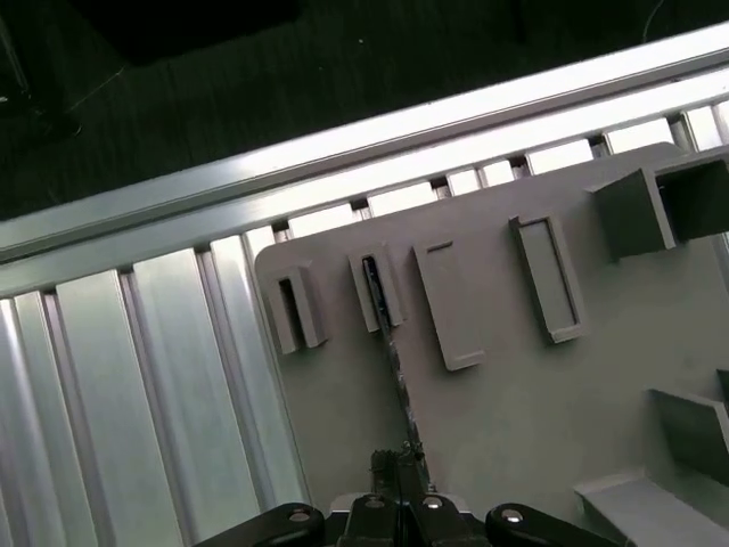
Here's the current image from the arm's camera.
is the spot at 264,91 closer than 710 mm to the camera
no

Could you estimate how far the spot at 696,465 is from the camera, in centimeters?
18.3 cm

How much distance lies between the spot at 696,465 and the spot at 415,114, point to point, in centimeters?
19.4 cm

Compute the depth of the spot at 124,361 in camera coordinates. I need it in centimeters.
21.5 cm

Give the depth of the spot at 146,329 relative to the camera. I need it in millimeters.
216 mm

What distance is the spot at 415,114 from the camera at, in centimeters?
21.6 cm

